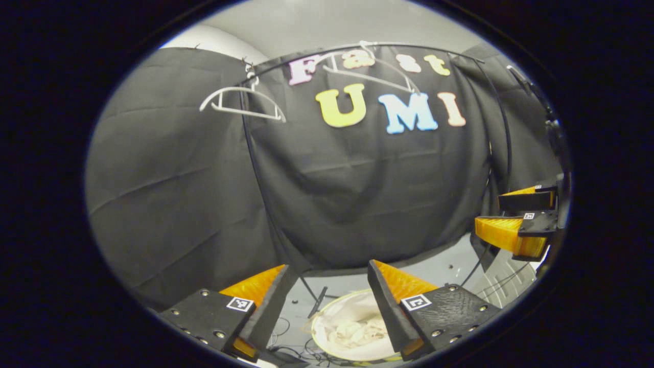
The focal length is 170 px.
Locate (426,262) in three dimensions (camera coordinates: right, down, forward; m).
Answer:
(0.831, 0.716, 1.026)

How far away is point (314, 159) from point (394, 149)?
0.486 m

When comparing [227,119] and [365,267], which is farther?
[365,267]

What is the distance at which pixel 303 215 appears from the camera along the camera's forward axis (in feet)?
3.464

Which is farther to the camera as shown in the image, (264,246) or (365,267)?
(365,267)

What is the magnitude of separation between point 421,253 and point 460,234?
0.419 metres

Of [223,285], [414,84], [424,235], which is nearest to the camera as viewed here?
[223,285]

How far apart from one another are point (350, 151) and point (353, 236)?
2.100ft

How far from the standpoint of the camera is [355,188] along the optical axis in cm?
97.8

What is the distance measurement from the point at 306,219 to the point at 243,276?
598mm

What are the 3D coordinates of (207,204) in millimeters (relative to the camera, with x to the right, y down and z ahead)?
(-597, 100, 663)

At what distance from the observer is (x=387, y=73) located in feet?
2.547

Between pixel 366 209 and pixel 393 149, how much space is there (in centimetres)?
45.4

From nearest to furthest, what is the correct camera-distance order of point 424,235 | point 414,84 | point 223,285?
point 223,285, point 414,84, point 424,235

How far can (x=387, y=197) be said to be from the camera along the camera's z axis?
0.971 m

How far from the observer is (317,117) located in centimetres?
93.1

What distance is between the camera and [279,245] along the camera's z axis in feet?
3.680

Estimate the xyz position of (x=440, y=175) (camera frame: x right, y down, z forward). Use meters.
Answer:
(0.756, -0.087, 0.890)

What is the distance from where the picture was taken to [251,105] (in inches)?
37.54

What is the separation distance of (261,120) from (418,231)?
1426 millimetres

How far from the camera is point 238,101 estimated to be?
904 mm

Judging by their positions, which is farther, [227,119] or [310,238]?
[310,238]

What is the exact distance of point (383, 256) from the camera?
1133 millimetres
